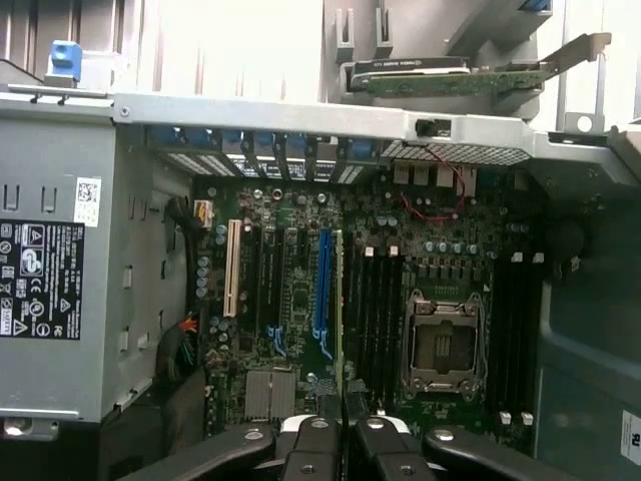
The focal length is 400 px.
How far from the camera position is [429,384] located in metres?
0.36

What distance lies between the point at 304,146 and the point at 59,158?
5.46 inches

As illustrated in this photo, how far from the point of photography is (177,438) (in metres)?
0.27

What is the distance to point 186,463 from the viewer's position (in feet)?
0.26

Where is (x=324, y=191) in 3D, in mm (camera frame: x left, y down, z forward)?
(-4, -49, 365)

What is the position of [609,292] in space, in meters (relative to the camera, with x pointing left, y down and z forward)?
(-0.216, 0.035, 0.291)

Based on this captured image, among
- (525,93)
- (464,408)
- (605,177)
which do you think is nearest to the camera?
(605,177)

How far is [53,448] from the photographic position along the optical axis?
212 mm

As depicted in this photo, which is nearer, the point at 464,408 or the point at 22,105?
the point at 22,105

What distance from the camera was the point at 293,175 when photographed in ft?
1.11

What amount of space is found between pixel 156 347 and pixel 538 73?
36.1 centimetres

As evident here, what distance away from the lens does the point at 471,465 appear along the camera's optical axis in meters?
0.08

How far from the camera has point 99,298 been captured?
0.21m

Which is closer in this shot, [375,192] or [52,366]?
[52,366]

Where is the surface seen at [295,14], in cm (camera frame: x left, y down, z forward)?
(2.3, -22.3, 37.9)

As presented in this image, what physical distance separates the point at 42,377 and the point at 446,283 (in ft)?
1.03

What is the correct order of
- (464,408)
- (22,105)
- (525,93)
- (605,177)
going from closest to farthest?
(22,105), (605,177), (525,93), (464,408)

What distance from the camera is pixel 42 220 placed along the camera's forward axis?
0.21 meters

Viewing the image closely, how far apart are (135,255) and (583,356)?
0.34 meters

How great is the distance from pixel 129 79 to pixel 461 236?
29.6 centimetres

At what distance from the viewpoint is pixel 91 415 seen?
21.5 cm

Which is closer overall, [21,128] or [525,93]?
[21,128]

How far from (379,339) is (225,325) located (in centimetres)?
14.1
